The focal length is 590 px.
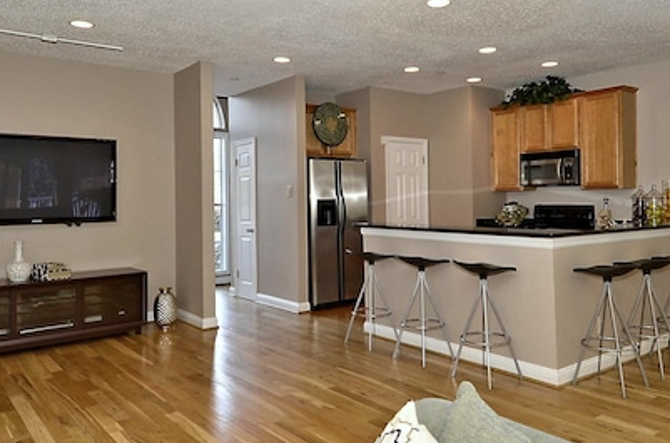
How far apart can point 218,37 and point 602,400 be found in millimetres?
3919

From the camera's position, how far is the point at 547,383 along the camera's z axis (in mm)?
4025

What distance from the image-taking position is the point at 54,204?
5.59 metres

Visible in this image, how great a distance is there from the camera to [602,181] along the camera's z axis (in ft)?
20.1

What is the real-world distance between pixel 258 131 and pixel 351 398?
4.19m

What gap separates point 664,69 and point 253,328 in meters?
4.91

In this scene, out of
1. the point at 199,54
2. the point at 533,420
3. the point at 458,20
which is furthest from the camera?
the point at 199,54

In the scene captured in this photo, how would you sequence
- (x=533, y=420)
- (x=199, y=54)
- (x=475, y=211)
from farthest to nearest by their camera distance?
(x=475, y=211), (x=199, y=54), (x=533, y=420)

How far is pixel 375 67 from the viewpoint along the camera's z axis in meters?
6.12

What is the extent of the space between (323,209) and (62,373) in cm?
319

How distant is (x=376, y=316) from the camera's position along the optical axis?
17.7 ft

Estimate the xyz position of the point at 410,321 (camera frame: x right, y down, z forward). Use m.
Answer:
(0.66, 0.87, 5.14)

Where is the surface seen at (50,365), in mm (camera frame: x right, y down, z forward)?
(-2216, 1114, 4742)

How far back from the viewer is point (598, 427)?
3.27 metres

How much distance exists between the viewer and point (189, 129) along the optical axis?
5925mm

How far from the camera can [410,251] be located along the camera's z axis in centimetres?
509

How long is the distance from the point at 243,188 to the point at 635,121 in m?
4.65

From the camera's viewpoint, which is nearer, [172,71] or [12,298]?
[12,298]

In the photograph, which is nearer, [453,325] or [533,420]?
[533,420]

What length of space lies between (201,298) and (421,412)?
4477 millimetres

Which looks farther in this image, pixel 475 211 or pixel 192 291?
pixel 475 211

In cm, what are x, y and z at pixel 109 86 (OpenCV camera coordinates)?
(-226, -136, 589)

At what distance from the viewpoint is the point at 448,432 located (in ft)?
4.51
